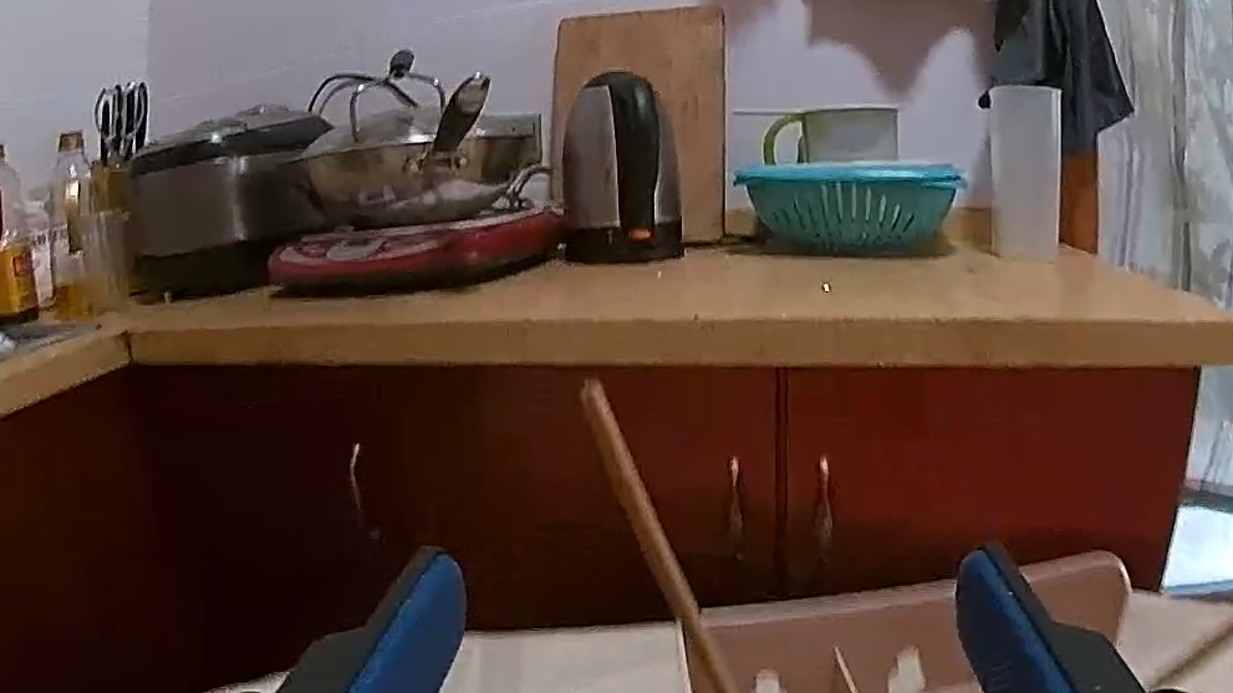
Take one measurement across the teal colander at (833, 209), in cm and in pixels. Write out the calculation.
Physical size ≈ 22.9 cm
Edge pixels: (754, 209), (948, 209)
Apparent size = 948 − 754 = 194 px
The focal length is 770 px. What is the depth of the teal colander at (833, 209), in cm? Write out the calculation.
Depth = focal length × physical size ÷ apparent size = 770 × 22.9 ÷ 194 = 90.9 cm
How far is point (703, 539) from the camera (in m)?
0.641
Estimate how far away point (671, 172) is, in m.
0.892
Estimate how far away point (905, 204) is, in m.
0.836
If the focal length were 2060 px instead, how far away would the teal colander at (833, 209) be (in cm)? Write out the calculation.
Depth = focal length × physical size ÷ apparent size = 2060 × 22.9 ÷ 194 = 243.2 cm
